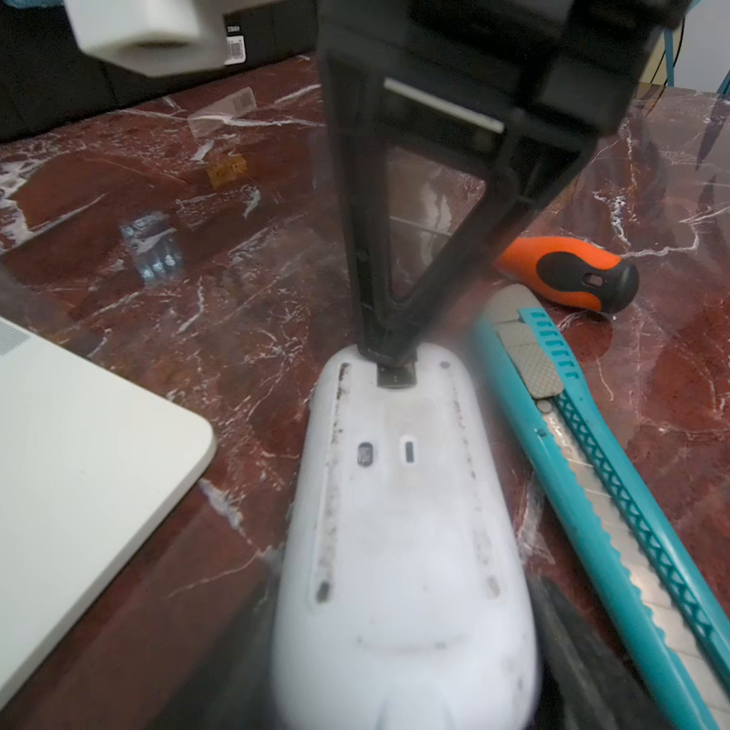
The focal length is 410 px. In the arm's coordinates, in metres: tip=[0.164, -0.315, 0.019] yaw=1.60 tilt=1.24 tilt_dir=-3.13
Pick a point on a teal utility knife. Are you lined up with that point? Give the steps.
Teal utility knife: at (709, 690)
Spot straight below the gripper: (403, 592)
Offset right in the image: about 0.070 m
Offset up in the image: about -0.017 m
Image right, in the arm's axes = (cos(yaw), sin(yaw)) = (cos(1.60), sin(1.60)) = (-0.029, 1.000)
Image up, in the arm's axes = (-sin(yaw), cos(yaw)) = (-1.000, -0.029)
Move = offset right * image right + offset up * image up = 0.070 * (-0.029, 1.000) + (-0.017) * (-1.000, -0.029) = (0.015, 0.070) m
Goal = tip + move = (0.164, -0.315) + (0.015, 0.070) = (0.179, -0.245) m
Length of the move = sqrt(0.015^2 + 0.070^2) = 0.072 m
Lined up (within 0.02 m)? 0.072 >= 0.02, so no
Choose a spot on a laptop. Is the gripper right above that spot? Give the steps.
Laptop: at (3, 467)
Spot straight below the gripper: (403, 592)
Offset right in the image: about -0.117 m
Offset up in the image: about 0.032 m
Image right, in the arm's axes = (cos(yaw), sin(yaw)) = (cos(1.60), sin(1.60)) = (-0.029, 1.000)
Image up, in the arm's axes = (-sin(yaw), cos(yaw)) = (-1.000, -0.029)
Move = offset right * image right + offset up * image up = -0.117 * (-0.029, 1.000) + 0.032 * (-1.000, -0.029) = (-0.029, -0.118) m
Goal = tip + move = (0.164, -0.315) + (-0.029, -0.118) = (0.135, -0.433) m
Length of the move = sqrt((-0.029)^2 + (-0.118)^2) = 0.122 m
Lined up (within 0.02 m)? 0.122 >= 0.02, so no
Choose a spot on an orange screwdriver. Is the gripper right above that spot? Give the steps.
Orange screwdriver: at (567, 269)
Spot straight below the gripper: (403, 592)
Offset right in the image: about 0.071 m
Offset up in the image: about 0.118 m
Image right, in the arm's axes = (cos(yaw), sin(yaw)) = (cos(1.60), sin(1.60)) = (-0.029, 1.000)
Image up, in the arm's axes = (-sin(yaw), cos(yaw)) = (-1.000, -0.029)
Move = offset right * image right + offset up * image up = 0.071 * (-0.029, 1.000) + 0.118 * (-1.000, -0.029) = (-0.120, 0.068) m
Goal = tip + move = (0.164, -0.315) + (-0.120, 0.068) = (0.044, -0.247) m
Length of the move = sqrt((-0.120)^2 + 0.068^2) = 0.138 m
Lined up (within 0.02 m)? 0.138 >= 0.02, so no
